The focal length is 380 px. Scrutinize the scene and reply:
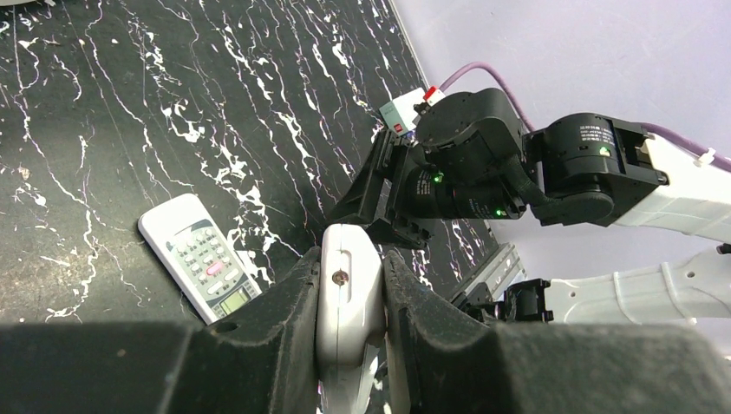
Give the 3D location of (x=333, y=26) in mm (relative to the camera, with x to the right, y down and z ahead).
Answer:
(-51, -284, 591)

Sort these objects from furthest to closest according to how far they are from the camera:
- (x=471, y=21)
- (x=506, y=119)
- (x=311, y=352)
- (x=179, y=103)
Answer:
(x=471, y=21)
(x=179, y=103)
(x=506, y=119)
(x=311, y=352)

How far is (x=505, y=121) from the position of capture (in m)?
0.272

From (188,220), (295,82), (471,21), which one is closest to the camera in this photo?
(188,220)

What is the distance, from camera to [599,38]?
0.632 m

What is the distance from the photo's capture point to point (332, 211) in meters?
0.432

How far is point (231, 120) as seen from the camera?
39.9 cm

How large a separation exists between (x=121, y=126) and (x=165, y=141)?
36 mm

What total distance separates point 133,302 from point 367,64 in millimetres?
499

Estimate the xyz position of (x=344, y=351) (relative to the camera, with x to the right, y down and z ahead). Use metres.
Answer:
(-0.006, 0.040, 0.102)

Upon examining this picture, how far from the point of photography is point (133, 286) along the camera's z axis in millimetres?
286

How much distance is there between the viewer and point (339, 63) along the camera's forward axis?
573mm

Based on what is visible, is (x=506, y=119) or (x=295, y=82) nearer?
(x=506, y=119)

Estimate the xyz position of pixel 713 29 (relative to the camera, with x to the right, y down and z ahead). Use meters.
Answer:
(0.505, -0.257, 0.551)

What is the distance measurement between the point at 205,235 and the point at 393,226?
0.577ft

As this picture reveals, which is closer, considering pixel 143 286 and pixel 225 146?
pixel 143 286

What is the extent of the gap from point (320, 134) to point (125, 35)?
0.233 meters

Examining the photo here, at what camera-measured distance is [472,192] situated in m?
0.333

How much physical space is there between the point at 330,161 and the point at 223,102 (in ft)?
0.498

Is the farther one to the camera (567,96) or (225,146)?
(567,96)

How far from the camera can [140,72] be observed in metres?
0.342

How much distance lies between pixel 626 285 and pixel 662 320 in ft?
0.156

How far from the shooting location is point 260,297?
94 mm
